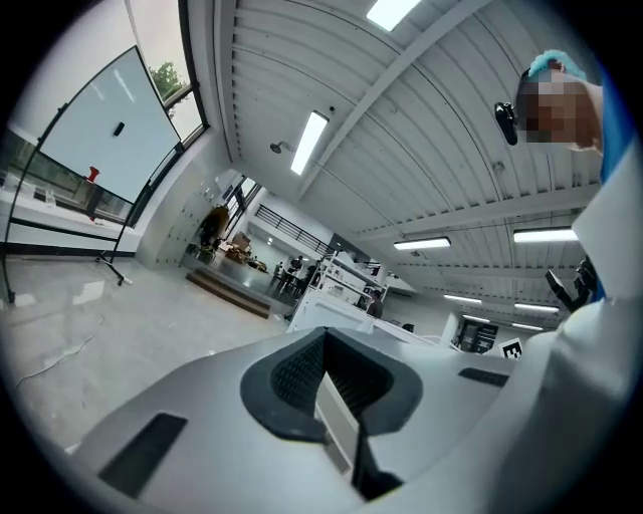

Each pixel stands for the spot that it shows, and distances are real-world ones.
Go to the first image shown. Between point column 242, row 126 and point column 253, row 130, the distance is 0.27 meters.
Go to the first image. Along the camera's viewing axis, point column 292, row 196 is 3.60 meters out.
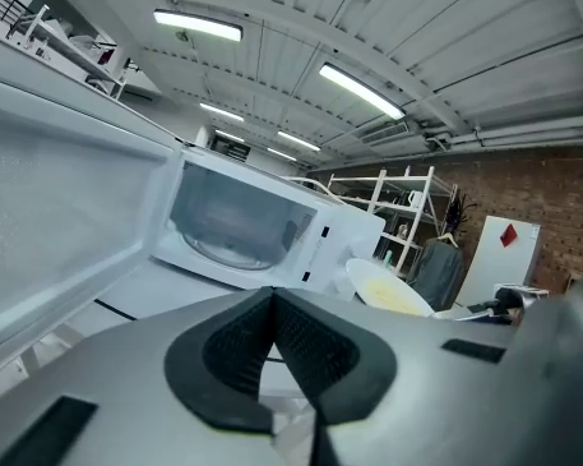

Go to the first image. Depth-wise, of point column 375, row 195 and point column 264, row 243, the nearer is point column 375, row 195.
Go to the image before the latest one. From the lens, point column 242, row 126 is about 2.11 meters away.
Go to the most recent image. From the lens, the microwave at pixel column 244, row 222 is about 0.61 meters away.
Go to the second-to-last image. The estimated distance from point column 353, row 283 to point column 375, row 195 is 2.31 meters.
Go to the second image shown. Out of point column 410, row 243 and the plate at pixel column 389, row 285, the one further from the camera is point column 410, row 243.
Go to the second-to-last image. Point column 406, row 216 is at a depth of 2.54 meters.
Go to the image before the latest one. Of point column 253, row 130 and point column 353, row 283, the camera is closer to point column 253, row 130.
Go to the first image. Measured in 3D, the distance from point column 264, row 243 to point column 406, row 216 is 4.57 meters.
